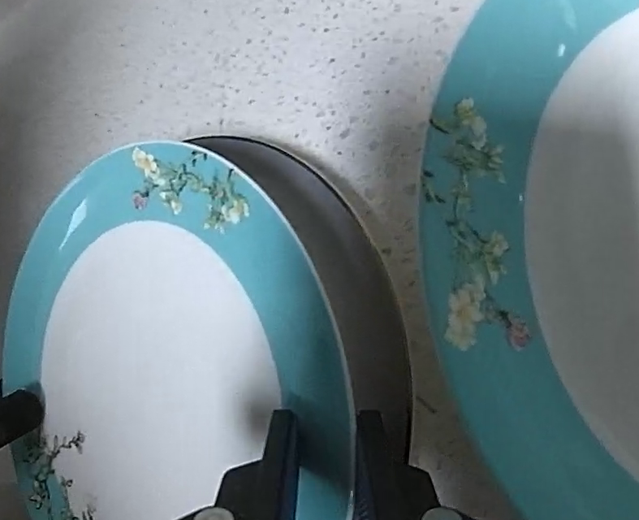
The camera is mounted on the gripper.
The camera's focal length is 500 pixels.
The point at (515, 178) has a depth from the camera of 12.8cm.
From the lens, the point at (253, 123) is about 20.0cm away.
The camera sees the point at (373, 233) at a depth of 16.1cm.
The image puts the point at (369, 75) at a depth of 17.7cm.
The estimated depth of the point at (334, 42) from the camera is 19.0cm.
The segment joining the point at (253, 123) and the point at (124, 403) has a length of 12.6cm.
